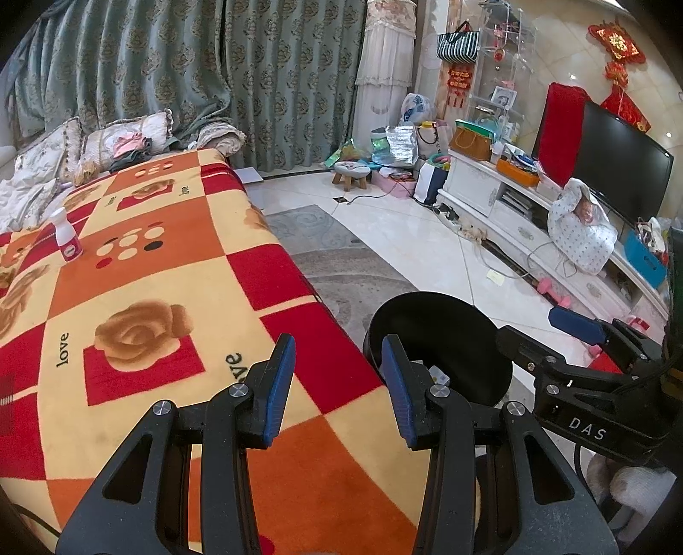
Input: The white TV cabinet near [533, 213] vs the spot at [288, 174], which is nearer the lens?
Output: The white TV cabinet near [533, 213]
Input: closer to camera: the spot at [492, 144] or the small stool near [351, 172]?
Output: The spot at [492, 144]
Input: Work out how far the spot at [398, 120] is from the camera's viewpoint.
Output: 1.94 m
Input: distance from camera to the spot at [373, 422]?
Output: 0.21 m
